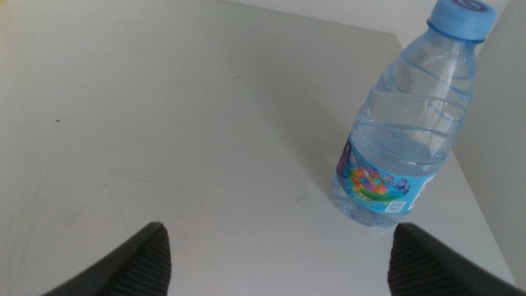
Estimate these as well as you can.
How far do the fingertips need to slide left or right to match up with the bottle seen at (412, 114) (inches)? 3.3 to the right
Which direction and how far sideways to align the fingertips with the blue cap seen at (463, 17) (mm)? 97 to the right
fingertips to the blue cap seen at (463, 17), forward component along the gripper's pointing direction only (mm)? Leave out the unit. 105
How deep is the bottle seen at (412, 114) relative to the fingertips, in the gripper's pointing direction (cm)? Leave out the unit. 11.9
